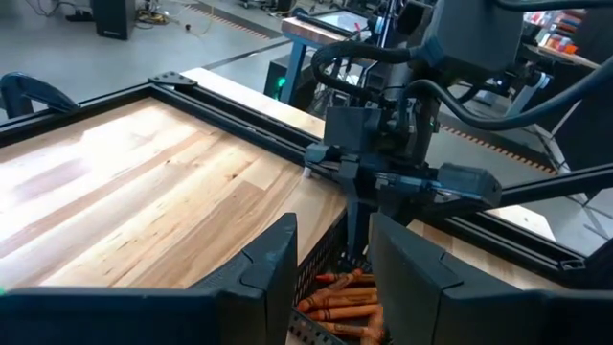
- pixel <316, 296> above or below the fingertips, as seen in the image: below
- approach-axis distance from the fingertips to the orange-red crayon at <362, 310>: 5.6 inches
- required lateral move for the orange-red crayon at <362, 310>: right
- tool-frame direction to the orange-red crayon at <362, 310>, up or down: down
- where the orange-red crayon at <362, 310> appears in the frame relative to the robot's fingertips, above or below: below
